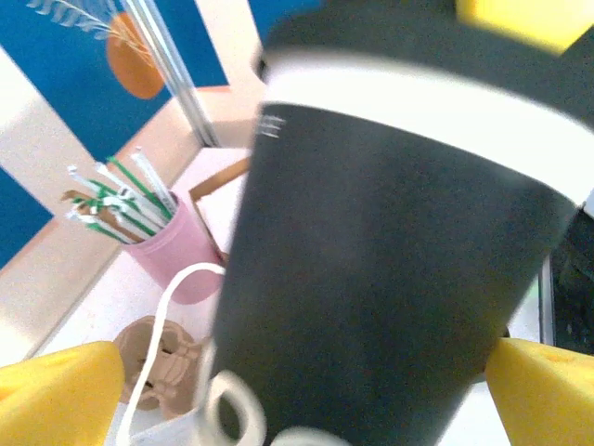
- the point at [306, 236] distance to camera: 71 millimetres.
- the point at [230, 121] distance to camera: 890 millimetres.
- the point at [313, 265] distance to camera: 70 millimetres.
